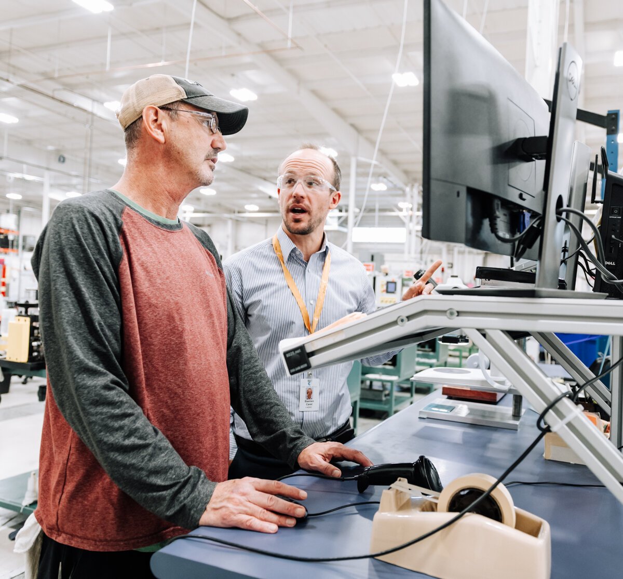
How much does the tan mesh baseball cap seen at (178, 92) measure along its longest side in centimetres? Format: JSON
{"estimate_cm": 28}
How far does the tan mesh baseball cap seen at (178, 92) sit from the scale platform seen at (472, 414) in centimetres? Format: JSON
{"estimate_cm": 123}
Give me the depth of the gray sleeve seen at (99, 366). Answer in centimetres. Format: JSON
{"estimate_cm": 142}
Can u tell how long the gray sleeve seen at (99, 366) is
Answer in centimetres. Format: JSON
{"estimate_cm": 62}
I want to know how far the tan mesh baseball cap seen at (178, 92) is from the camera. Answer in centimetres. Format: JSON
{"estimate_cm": 167}
